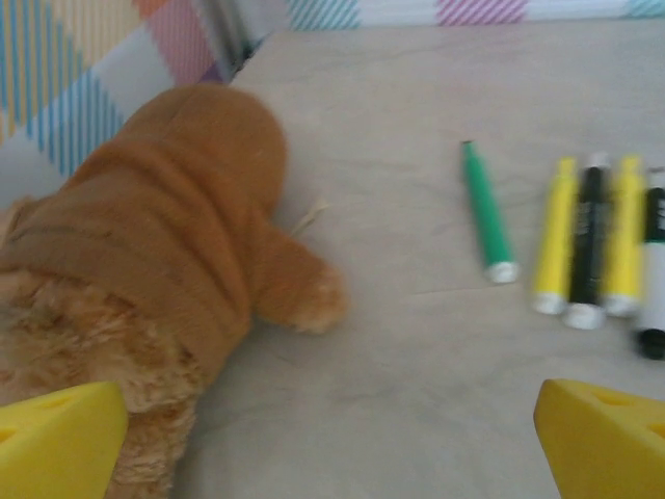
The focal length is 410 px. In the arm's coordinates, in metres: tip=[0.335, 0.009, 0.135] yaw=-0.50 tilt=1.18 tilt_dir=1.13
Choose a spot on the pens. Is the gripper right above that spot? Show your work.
Pens: pixel (587, 244)
Spot straight below the gripper: below the picture
Offset right in the picture: about 0.131 m
Offset up in the picture: about 0.114 m
Picture right, in the arm's axes = (cos(yaw), sin(yaw)) = (cos(-0.50), sin(-0.50)) = (0.878, -0.479)
Picture up, in the arm's axes = (-sin(yaw), cos(yaw)) = (0.479, 0.878)
Move = offset right * picture right + offset up * picture up = 0.131 * (0.878, -0.479) + 0.114 * (0.479, 0.878) = (0.170, 0.037) m
Target = tip + move = (0.335, 0.009) + (0.170, 0.037) = (0.505, 0.046) m
Distance to move = sqrt(0.170^2 + 0.037^2) = 0.174 m
Lined up (within 0.02 m)? 0.174 >= 0.02, so no
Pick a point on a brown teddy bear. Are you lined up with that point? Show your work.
Brown teddy bear: pixel (156, 259)
Spot straight below the gripper: below the picture
Offset right in the picture: about -0.072 m
Offset up in the picture: about 0.070 m
Picture right, in the arm's axes = (cos(yaw), sin(yaw)) = (cos(-0.50), sin(-0.50)) = (0.878, -0.479)
Picture up, in the arm's axes = (-sin(yaw), cos(yaw)) = (0.479, 0.878)
Move = offset right * picture right + offset up * picture up = -0.072 * (0.878, -0.479) + 0.070 * (0.479, 0.878) = (-0.030, 0.096) m
Target = tip + move = (0.335, 0.009) + (-0.030, 0.096) = (0.305, 0.105) m
Distance to move = sqrt((-0.030)^2 + 0.096^2) = 0.101 m
Lined up (within 0.02 m)? 0.101 >= 0.02, so no
